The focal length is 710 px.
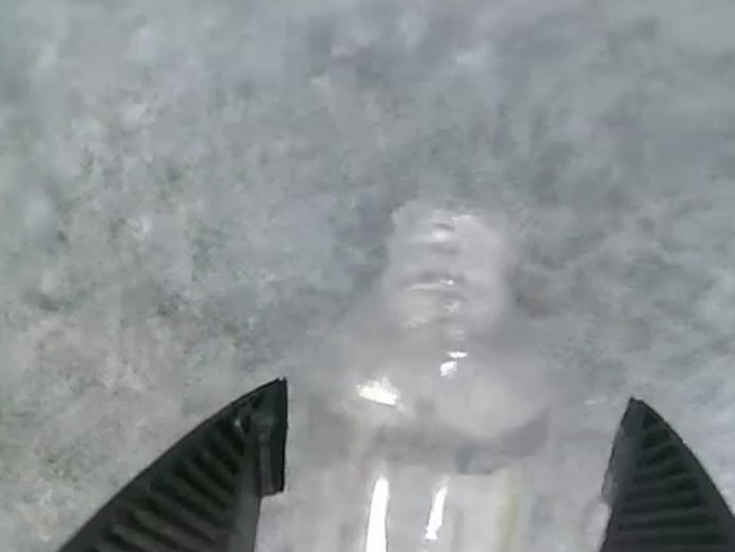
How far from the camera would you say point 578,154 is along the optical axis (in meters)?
0.124

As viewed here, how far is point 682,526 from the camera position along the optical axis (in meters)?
0.093

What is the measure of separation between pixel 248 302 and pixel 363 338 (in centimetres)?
2.3

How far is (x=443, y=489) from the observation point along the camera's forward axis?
0.470 ft

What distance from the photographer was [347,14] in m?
0.115

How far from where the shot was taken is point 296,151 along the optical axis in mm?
122

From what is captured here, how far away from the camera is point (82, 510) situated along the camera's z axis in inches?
5.82

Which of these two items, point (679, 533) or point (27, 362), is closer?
point (679, 533)

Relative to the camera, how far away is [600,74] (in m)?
0.120

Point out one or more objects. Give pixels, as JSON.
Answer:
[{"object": "clear bottle", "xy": [443, 277]}]

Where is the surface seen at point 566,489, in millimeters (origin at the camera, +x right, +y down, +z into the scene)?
(43, 46, 151)

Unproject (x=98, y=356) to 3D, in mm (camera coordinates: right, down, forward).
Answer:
(-51, 15, 135)

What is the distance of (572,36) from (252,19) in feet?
0.171

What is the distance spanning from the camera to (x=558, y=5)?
0.115 metres

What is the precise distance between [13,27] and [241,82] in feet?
0.119

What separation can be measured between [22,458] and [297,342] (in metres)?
0.061

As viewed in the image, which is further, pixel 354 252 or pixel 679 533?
pixel 354 252
